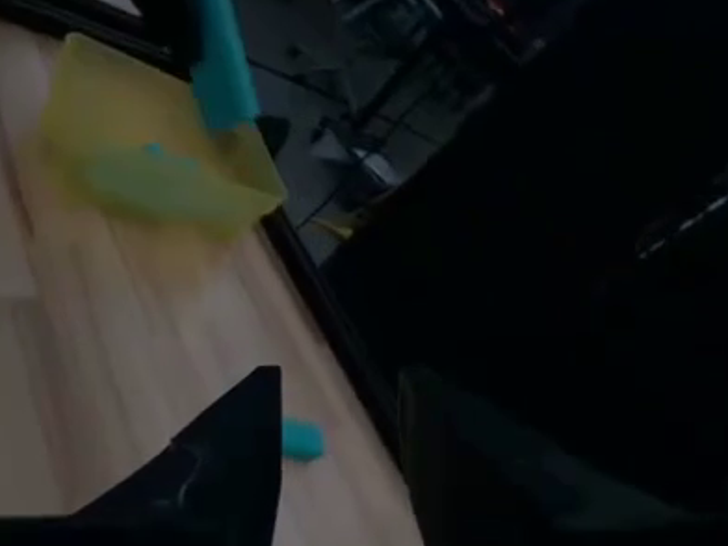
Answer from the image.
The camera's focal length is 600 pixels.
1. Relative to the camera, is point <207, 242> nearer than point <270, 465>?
No.
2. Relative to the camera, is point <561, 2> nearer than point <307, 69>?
Yes.
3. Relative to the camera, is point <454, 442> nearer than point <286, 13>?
Yes.
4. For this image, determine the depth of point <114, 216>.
17.2 inches.
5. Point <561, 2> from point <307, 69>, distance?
65.7 inches.
